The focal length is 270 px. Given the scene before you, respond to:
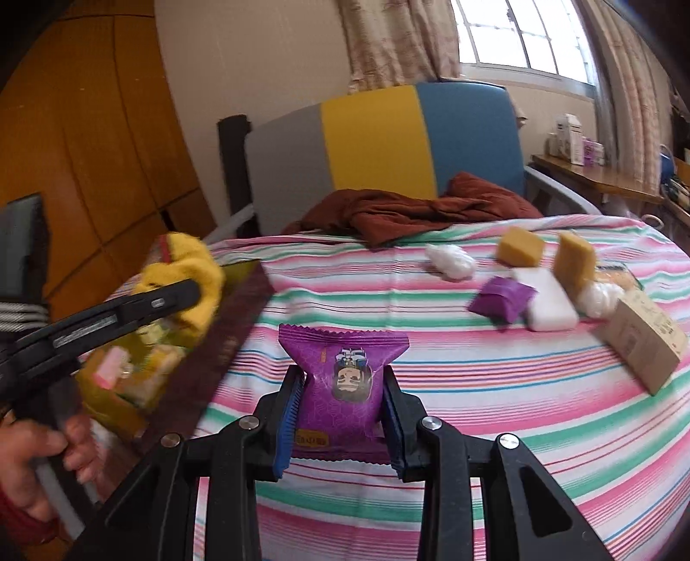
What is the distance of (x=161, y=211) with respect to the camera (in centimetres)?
108.2

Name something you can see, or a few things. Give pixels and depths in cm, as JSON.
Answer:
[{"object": "purple snack packet", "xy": [343, 380], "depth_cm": 9.6}, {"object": "striped cover", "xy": [475, 389], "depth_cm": 18.2}]

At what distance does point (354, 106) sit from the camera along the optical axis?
2.648 ft

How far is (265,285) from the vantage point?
1.122 feet

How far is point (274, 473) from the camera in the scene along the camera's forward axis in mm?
62

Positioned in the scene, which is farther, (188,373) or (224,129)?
(224,129)

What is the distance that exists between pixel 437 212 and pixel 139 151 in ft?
4.55

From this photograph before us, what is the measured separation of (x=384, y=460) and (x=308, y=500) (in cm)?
8.6

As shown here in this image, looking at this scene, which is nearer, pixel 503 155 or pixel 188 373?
pixel 188 373

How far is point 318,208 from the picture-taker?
1.710 ft

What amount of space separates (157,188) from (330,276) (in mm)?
1257

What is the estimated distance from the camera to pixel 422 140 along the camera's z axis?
0.79 m

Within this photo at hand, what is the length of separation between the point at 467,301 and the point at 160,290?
0.930 ft

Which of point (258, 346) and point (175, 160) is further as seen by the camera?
point (175, 160)

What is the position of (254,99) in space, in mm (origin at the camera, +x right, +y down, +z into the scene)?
(-431, -1032, 1010)

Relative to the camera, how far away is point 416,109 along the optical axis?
2.458 ft

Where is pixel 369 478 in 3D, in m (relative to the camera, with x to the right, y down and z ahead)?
(0.020, 0.115, 0.143)

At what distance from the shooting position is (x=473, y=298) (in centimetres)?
27.0
